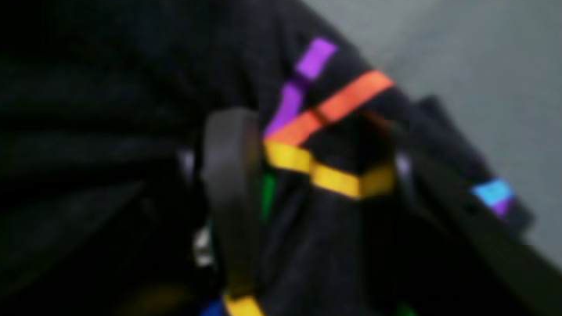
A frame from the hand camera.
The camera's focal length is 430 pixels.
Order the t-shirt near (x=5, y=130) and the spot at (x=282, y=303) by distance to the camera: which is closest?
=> the spot at (x=282, y=303)
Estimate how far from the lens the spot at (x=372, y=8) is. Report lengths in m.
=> 0.129 meters
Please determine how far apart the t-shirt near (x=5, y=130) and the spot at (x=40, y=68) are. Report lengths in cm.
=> 2.1 centimeters
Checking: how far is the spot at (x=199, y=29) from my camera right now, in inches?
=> 5.1 inches
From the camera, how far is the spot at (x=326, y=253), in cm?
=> 11.1 centimeters
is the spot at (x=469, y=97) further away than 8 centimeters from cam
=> yes
